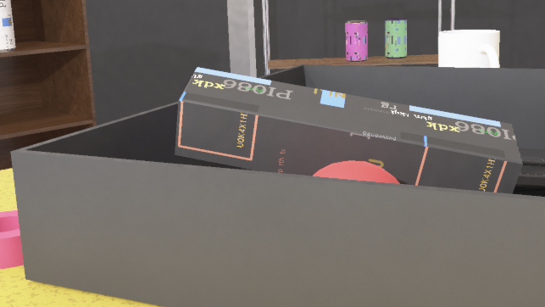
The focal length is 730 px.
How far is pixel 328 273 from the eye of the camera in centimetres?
32.8

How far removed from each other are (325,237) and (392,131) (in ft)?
0.320

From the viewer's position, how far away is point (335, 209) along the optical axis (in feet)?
1.048

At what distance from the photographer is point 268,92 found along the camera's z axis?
0.417 meters

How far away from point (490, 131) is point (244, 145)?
13.9cm

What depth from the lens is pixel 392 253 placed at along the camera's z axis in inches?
12.30

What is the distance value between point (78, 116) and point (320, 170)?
145.5 cm

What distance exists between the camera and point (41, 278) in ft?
1.342

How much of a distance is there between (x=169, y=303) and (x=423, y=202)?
5.75 inches

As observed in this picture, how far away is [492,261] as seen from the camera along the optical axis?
29.4 cm

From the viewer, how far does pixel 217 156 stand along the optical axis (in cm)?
41.3

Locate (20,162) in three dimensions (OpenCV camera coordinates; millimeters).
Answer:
(-137, 5, 396)

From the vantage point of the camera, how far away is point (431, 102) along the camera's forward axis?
0.692m

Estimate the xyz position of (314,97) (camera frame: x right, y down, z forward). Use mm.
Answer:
(24, -33, 420)
